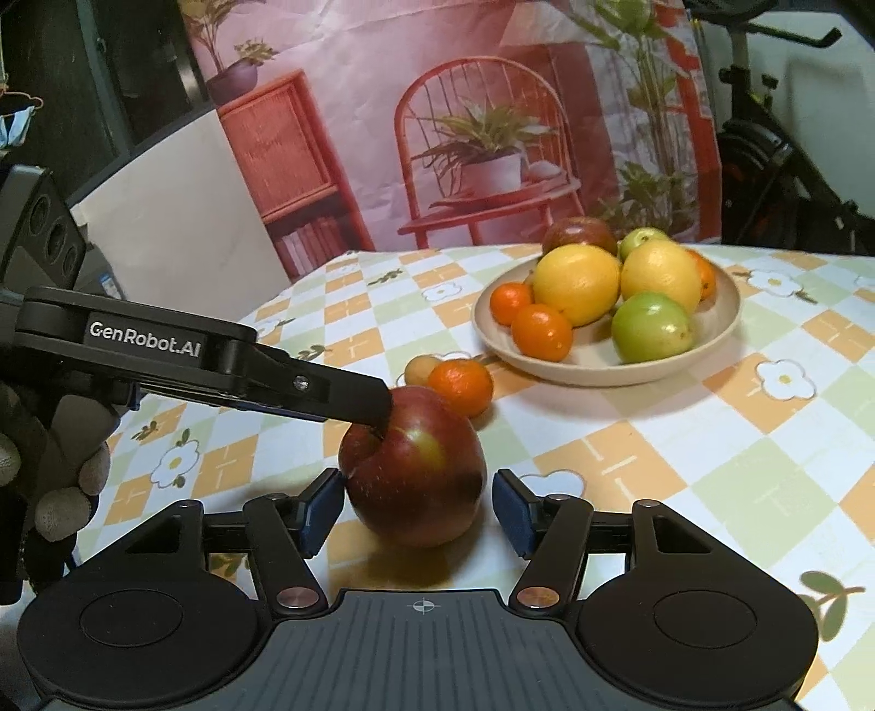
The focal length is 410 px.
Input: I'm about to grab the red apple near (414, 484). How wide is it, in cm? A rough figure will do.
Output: Looks like 5 centimetres.
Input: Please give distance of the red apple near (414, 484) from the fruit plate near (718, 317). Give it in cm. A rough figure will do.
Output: It comes to 24 centimetres.
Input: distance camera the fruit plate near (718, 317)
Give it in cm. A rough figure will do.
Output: About 22 centimetres.
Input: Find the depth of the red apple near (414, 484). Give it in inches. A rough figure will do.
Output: I'd estimate 5 inches.
